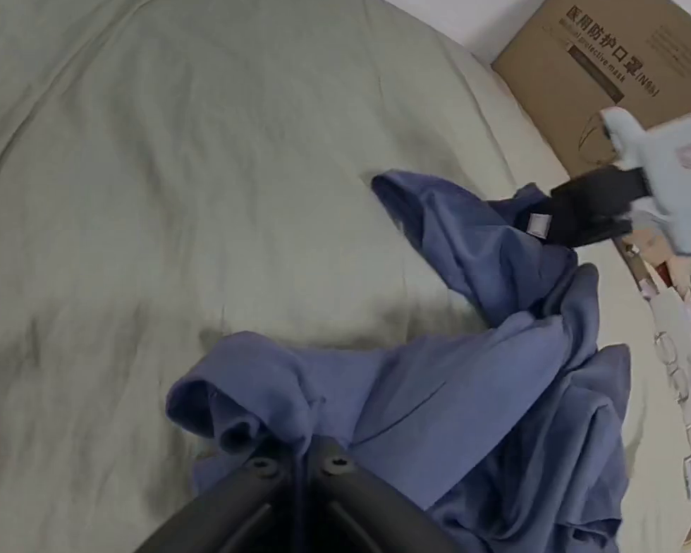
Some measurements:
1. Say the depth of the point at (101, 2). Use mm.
263
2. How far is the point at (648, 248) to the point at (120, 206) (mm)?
1172
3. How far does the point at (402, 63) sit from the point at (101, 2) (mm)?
422
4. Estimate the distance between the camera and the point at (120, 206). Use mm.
179
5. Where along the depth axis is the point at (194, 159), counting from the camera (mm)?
223
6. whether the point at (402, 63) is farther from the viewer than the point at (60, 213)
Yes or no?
yes
